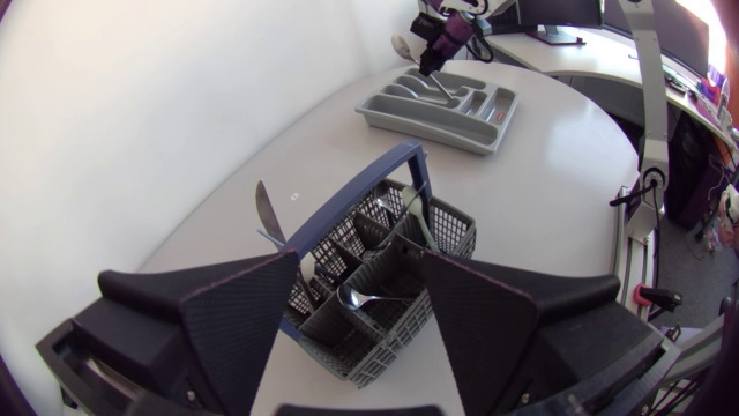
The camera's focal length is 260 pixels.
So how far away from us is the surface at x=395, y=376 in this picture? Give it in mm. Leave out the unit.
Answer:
272
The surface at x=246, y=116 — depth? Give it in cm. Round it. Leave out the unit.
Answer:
68
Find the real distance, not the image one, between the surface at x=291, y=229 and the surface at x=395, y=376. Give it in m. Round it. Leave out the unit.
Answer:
0.33
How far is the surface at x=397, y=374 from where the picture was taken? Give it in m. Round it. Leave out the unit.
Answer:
0.27
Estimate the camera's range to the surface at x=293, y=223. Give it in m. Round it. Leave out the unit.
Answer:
0.50
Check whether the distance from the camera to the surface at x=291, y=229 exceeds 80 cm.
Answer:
no
